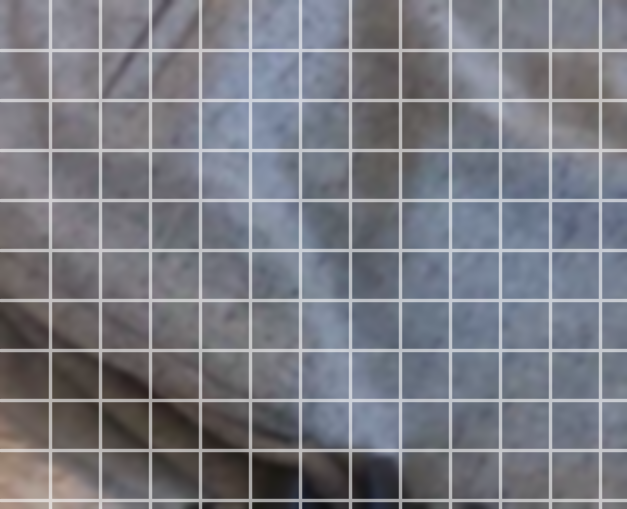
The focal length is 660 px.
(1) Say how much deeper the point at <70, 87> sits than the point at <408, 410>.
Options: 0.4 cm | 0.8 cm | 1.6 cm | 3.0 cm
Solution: 3.0 cm
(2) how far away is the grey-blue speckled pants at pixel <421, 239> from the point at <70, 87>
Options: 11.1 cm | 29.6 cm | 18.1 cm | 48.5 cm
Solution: 11.1 cm
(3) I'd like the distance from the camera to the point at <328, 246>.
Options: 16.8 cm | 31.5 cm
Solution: 16.8 cm
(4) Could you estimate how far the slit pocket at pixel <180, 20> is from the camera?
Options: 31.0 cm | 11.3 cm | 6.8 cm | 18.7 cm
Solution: 18.7 cm
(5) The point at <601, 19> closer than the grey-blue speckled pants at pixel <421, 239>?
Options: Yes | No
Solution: No
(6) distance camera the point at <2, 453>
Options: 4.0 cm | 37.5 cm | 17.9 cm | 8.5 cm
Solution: 17.9 cm
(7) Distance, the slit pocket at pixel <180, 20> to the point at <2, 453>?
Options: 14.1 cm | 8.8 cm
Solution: 14.1 cm
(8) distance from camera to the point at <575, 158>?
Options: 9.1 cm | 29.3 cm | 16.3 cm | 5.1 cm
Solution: 16.3 cm
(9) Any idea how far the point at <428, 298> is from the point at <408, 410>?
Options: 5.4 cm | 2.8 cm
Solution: 2.8 cm
